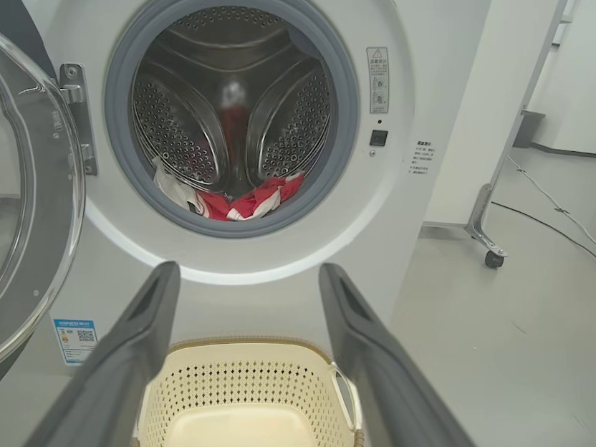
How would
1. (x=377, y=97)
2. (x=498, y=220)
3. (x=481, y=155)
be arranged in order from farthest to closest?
(x=498, y=220)
(x=481, y=155)
(x=377, y=97)

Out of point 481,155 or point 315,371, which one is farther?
point 481,155

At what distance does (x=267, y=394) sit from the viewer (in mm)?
557

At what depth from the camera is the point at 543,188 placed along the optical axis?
1.948 metres

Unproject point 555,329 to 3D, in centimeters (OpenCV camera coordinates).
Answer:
(61.8, 25.7, 89.9)

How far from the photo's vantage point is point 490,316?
90.9 cm

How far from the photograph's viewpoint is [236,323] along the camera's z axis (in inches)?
21.75

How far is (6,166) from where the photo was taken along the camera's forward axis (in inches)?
10.50

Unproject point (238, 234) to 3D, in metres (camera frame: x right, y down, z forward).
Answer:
(-0.086, 0.018, 0.496)

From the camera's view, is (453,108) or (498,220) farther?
(498,220)

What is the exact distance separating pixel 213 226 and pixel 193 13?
28.1cm

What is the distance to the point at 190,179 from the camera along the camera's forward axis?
53.0 centimetres

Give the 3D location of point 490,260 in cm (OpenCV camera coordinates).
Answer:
(58.7, 11.5, 113.7)

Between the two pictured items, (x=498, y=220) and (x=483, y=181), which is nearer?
(x=483, y=181)

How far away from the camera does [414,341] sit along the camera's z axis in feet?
2.571

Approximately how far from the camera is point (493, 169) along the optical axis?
1.140 meters

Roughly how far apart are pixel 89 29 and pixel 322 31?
0.261 meters

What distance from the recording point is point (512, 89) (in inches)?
39.93

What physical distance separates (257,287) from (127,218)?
0.704 ft

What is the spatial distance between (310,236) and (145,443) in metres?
0.335

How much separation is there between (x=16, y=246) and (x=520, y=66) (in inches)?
46.81

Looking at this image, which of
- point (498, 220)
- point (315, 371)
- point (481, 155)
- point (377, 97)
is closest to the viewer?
point (377, 97)

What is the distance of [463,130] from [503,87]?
0.485ft
